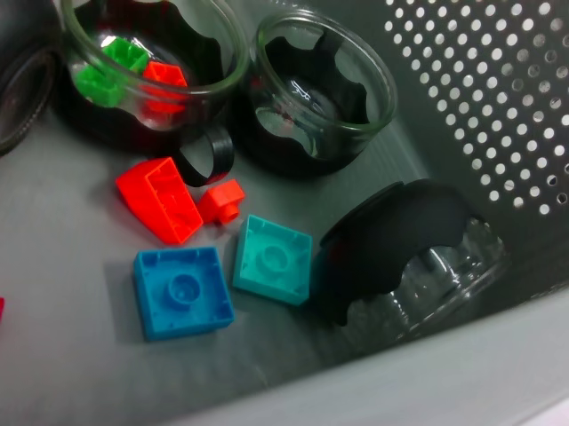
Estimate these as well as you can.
Operator: Find the depth of the spot at pixel 109,403. [centimetres] A rough figure will do.
Robot: In camera coordinates, the spot at pixel 109,403 has a depth of 18 cm.
Operator: Find the depth of the spot at pixel 47,324. [centimetres] A rough figure will do.
Robot: In camera coordinates, the spot at pixel 47,324 has a depth of 18 cm.
Operator: Find the depth of the spot at pixel 413,329. [centimetres] A rough figure will do.
Robot: In camera coordinates, the spot at pixel 413,329 has a depth of 21 cm.
Operator: Find the depth of the spot at pixel 260,129. [centimetres] A rough figure will do.
Robot: In camera coordinates, the spot at pixel 260,129 has a depth of 25 cm.
Operator: Find the depth of the spot at pixel 450,16. [centimetres] A rough figure will do.
Robot: In camera coordinates, the spot at pixel 450,16 has a depth of 29 cm.
Operator: Find the depth of the spot at pixel 424,140. [centimetres] A rough figure will do.
Robot: In camera coordinates, the spot at pixel 424,140 has a depth of 32 cm.
Operator: What's the z-distance of the spot at pixel 328,310 from the camera? [centimetres] A rough figure will do.
Robot: From the viewpoint of this photo, the spot at pixel 328,310 is 21 cm away.
